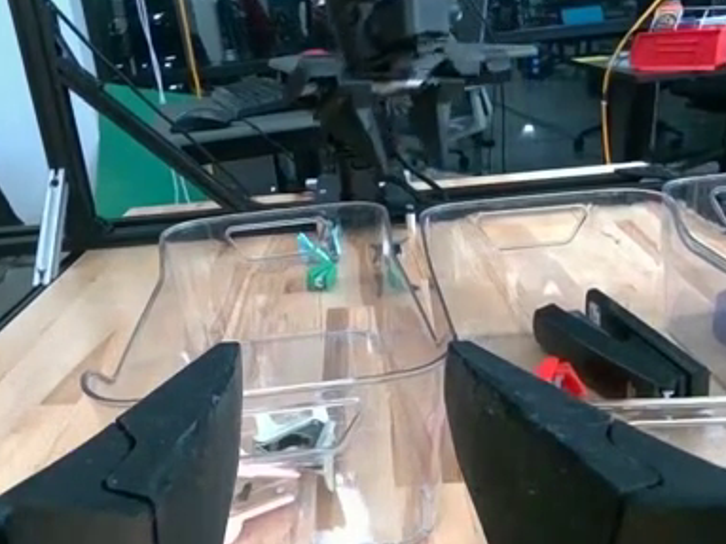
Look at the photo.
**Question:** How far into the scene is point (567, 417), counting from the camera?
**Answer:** about 7.9 cm

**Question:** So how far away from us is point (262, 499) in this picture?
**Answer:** about 32.2 cm

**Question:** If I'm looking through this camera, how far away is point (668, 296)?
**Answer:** about 47.6 cm

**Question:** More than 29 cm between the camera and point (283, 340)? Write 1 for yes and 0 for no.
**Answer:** 1

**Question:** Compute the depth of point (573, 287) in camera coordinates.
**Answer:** about 53.6 cm

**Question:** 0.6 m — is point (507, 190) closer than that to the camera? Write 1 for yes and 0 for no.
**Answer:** 0

